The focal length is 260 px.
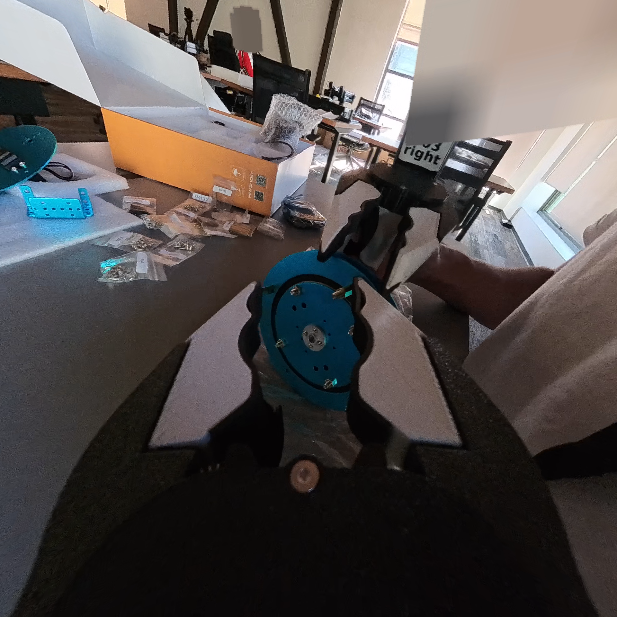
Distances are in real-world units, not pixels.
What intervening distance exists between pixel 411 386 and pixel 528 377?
182 mm

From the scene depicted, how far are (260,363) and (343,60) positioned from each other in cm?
650.9

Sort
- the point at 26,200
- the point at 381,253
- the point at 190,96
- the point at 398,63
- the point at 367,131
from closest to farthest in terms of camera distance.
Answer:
the point at 381,253 → the point at 26,200 → the point at 190,96 → the point at 367,131 → the point at 398,63

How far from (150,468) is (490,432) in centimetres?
8.0

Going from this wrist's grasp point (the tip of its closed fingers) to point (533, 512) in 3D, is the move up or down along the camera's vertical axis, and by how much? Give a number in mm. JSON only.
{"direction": "down", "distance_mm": 54}

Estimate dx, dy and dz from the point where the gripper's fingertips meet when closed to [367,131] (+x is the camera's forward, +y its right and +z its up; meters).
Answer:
(3.534, 0.840, 2.509)

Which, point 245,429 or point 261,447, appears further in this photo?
point 261,447

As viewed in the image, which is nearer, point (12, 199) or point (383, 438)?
point (383, 438)

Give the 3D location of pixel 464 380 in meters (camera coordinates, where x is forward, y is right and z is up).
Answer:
(0.077, 0.047, -0.022)

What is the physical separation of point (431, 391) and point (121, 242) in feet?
1.165

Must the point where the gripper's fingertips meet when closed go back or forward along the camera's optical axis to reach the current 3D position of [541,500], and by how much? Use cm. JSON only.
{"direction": "back", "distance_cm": 10.1}

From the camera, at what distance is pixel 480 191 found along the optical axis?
1867mm

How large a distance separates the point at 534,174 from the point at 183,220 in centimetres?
572.0

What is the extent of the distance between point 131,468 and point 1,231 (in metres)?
0.360

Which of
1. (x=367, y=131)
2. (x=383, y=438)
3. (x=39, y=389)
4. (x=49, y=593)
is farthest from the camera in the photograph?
(x=367, y=131)

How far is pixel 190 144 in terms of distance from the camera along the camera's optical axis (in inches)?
15.89

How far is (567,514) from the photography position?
13.2 cm

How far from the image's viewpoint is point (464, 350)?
0.321 metres

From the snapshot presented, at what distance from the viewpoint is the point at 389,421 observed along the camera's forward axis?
0.216ft

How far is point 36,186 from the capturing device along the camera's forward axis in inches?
11.93

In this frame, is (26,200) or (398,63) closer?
(26,200)

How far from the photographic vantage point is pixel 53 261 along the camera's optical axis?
257mm

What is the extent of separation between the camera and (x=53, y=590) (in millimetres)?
41

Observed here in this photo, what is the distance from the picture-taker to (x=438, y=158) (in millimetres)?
227

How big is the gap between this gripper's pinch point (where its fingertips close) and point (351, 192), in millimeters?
92

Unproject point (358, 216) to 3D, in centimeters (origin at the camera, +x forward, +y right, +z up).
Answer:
(18.0, 3.5, 6.4)

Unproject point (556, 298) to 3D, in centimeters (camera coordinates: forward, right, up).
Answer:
(20.2, 19.4, 0.8)
